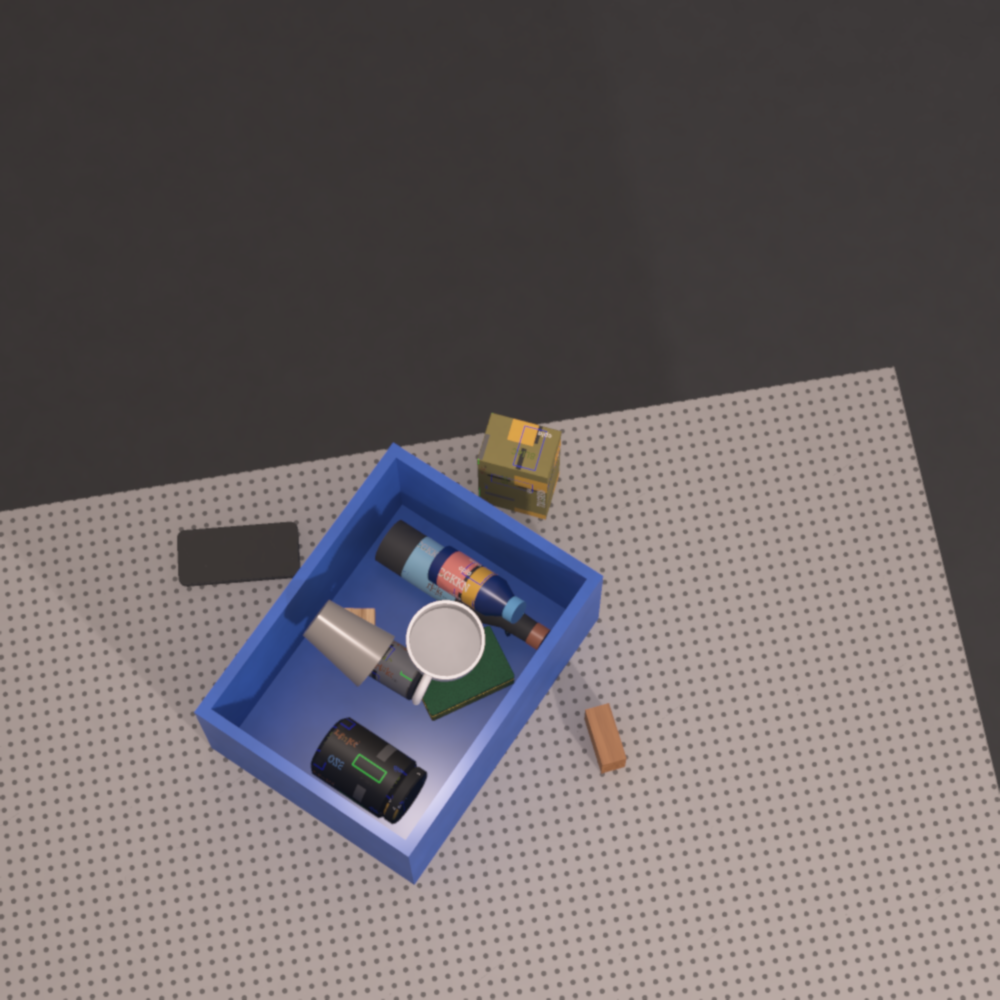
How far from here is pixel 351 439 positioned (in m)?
3.75

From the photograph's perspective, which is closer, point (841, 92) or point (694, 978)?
point (694, 978)

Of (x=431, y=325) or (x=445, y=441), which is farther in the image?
(x=431, y=325)

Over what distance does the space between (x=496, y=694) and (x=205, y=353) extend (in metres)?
1.08

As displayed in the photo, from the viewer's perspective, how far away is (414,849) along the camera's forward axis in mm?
2715

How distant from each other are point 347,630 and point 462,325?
1129 millimetres

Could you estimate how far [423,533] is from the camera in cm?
301.3

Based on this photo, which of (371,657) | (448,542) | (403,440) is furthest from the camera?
(403,440)

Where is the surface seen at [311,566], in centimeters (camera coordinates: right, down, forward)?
(-22.1, 7.8, 282.4)

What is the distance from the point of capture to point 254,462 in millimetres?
3740

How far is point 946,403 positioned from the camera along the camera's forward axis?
12.359 ft

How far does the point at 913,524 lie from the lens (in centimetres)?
301.7

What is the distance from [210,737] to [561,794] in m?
0.43

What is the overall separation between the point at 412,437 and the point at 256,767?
1.02m

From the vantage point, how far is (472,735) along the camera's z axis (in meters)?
2.92

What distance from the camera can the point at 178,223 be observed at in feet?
12.73

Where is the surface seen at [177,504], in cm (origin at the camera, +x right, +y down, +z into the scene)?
(-40.6, 0.6, 303.1)
